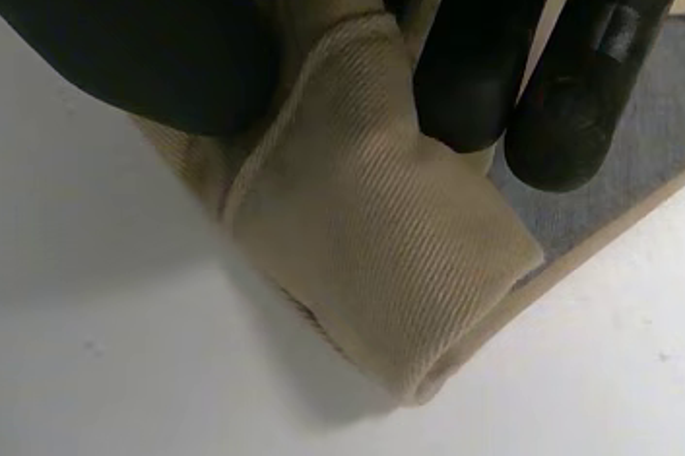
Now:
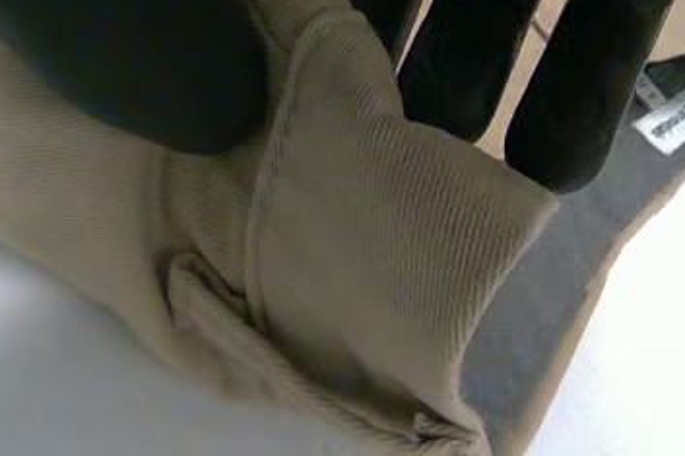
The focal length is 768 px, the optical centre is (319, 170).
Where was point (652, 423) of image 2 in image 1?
out of view
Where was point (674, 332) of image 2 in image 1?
out of view
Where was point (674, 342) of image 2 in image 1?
out of view
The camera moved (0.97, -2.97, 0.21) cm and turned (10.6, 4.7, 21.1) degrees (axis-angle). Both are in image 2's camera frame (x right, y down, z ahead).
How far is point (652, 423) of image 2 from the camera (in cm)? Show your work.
In image 1: out of view, so can't triangulate
Estimated depth ≈ 18.5 cm
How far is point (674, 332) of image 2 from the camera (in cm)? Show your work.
In image 1: out of view, so can't triangulate
Estimated depth ≈ 21.3 cm
